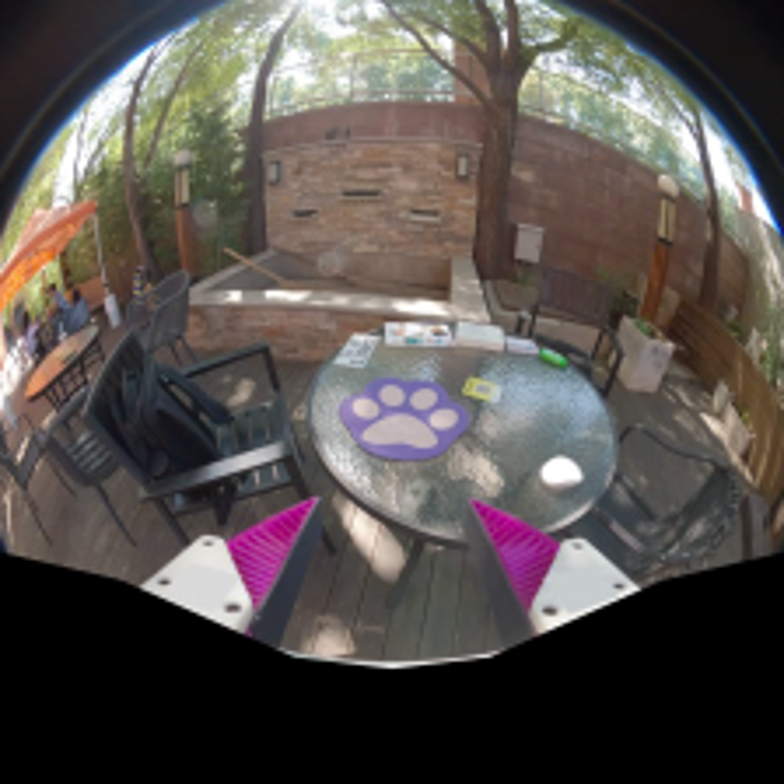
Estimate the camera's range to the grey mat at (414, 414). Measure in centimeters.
Roughly 65.8 centimeters from the viewpoint.

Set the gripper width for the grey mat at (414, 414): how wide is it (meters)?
0.262 meters, roughly.

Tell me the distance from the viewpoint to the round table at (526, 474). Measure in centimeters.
It's roughly 53.4 centimeters from the lens.

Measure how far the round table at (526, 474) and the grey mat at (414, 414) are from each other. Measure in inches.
Roughly 10.5 inches in a straight line.

